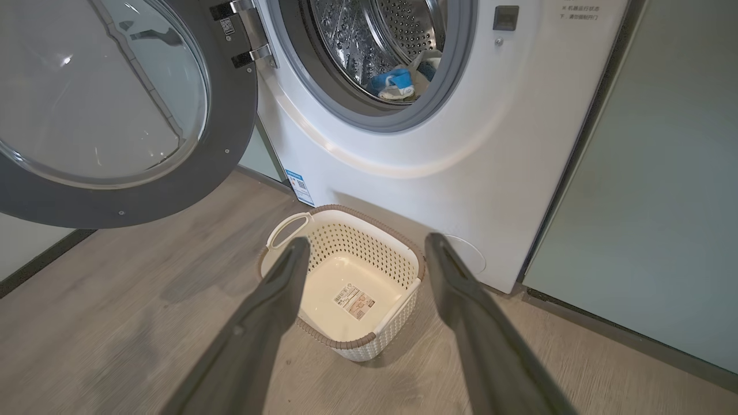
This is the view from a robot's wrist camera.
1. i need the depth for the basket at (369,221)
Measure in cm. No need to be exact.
about 56 cm
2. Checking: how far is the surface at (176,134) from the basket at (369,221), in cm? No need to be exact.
about 36 cm
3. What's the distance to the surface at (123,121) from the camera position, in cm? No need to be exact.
about 41 cm
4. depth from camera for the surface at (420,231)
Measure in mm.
about 554 mm
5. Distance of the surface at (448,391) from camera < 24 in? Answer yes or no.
yes
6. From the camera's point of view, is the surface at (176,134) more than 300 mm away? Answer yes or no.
yes
